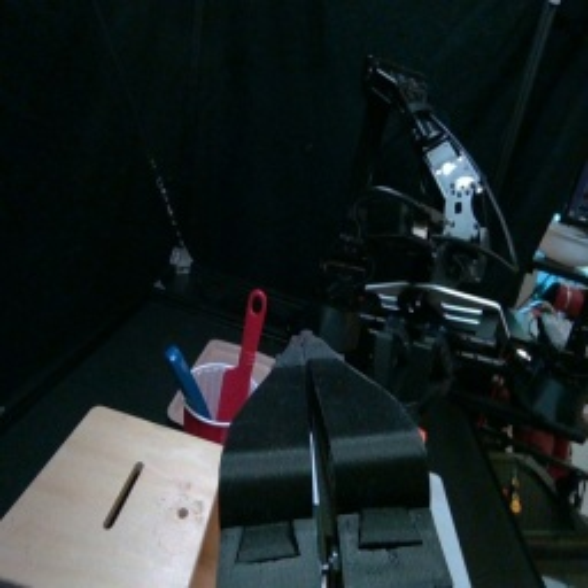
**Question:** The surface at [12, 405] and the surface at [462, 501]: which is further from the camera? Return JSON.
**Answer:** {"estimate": "surface at [462, 501]"}

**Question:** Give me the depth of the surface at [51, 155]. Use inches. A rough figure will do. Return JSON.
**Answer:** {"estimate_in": 16}

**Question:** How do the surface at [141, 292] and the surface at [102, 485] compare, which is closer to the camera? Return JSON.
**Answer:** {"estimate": "surface at [102, 485]"}

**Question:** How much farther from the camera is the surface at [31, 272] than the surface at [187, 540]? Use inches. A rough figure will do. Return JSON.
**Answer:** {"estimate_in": 7}

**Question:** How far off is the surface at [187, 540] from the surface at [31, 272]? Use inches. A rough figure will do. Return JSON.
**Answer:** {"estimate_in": 13}

